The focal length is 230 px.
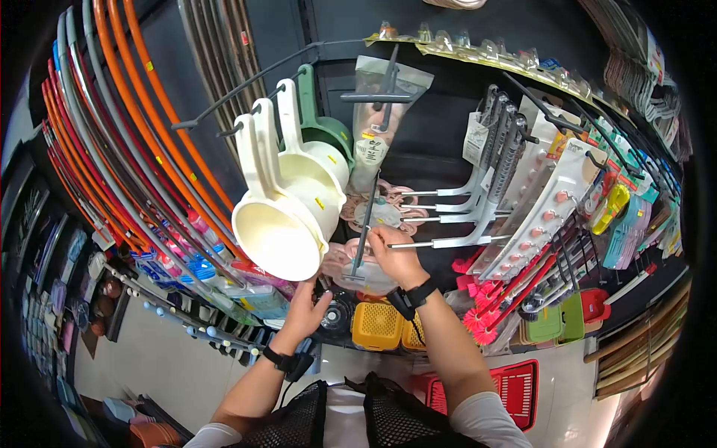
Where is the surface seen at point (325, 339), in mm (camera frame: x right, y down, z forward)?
(-125, 687, 1122)

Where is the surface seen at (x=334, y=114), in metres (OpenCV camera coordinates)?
(-0.035, -0.246, 0.531)

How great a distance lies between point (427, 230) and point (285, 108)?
811mm

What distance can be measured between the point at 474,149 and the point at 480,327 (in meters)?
0.711

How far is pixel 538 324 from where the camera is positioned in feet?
2.602

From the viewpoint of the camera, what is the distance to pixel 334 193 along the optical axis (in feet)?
1.295

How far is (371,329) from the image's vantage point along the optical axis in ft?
3.439

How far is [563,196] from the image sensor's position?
21.9cm

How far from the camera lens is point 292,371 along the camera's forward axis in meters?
0.373

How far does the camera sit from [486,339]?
2.083ft

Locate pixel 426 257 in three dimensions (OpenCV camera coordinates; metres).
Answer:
(0.393, 0.222, 1.096)

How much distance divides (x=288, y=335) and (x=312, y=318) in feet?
0.199

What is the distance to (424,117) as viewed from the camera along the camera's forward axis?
52.0 centimetres

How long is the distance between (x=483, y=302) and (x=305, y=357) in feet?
2.277

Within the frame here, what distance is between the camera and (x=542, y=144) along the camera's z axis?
0.875 ft

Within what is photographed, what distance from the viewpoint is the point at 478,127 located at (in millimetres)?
259

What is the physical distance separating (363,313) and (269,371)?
803mm
